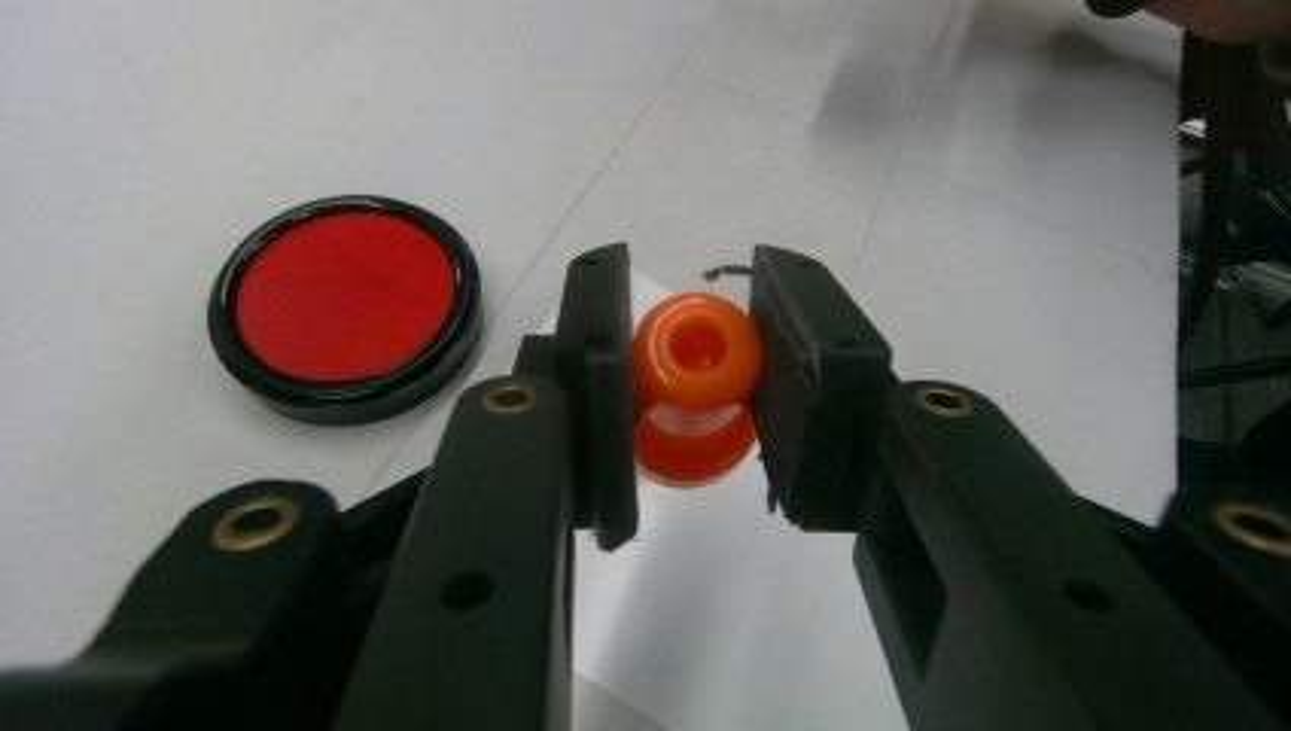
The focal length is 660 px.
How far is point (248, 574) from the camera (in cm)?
5.3
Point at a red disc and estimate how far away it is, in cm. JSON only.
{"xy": [348, 290], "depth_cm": 17.6}
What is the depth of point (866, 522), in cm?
8.3
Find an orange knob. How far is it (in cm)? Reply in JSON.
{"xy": [695, 345], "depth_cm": 10.4}
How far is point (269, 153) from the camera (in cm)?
21.2
